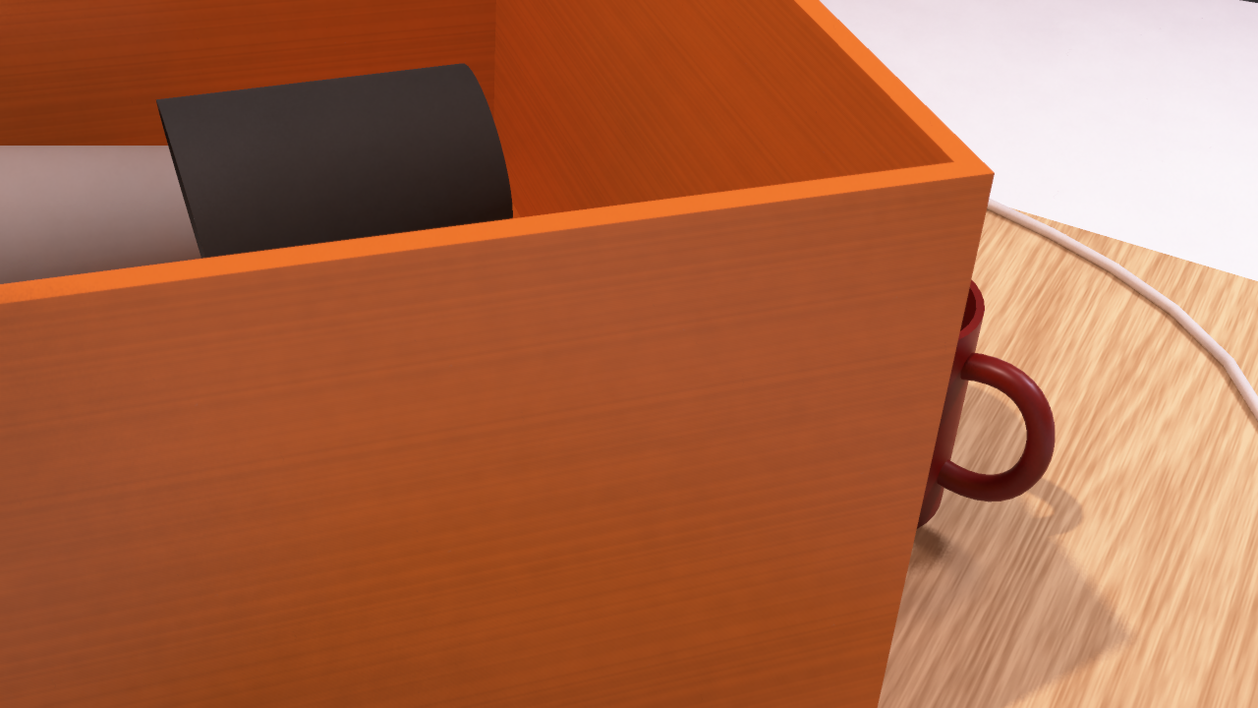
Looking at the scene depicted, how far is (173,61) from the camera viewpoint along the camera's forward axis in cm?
73.5

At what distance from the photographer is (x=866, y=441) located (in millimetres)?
441

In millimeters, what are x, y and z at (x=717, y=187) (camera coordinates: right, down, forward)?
(29, -54, 550)

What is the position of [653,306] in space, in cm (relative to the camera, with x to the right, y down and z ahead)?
(0.6, -1.1, 39.0)

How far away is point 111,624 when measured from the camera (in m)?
0.390

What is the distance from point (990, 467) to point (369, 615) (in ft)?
1.057

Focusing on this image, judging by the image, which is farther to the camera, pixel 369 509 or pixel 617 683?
pixel 617 683

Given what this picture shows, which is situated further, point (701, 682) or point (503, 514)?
point (701, 682)

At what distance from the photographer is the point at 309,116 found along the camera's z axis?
1.798 feet

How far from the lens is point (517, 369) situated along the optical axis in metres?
0.387

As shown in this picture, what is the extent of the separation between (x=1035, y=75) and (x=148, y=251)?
52.1 cm

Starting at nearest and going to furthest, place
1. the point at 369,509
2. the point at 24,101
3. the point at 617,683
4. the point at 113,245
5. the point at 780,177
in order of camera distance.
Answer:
the point at 369,509 → the point at 617,683 → the point at 780,177 → the point at 113,245 → the point at 24,101

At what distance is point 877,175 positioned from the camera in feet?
1.304

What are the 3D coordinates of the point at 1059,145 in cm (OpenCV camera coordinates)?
(22.6, -10.9, 88.7)

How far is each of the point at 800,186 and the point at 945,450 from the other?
0.250m

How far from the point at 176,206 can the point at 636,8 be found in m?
0.201

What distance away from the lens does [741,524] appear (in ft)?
1.453

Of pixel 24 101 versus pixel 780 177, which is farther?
pixel 24 101

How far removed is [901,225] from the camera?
40.2cm

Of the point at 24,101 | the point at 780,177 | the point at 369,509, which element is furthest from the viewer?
the point at 24,101

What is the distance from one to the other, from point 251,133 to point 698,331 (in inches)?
8.15

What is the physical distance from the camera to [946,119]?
2.961 feet

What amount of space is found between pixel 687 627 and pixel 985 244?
15.49 inches
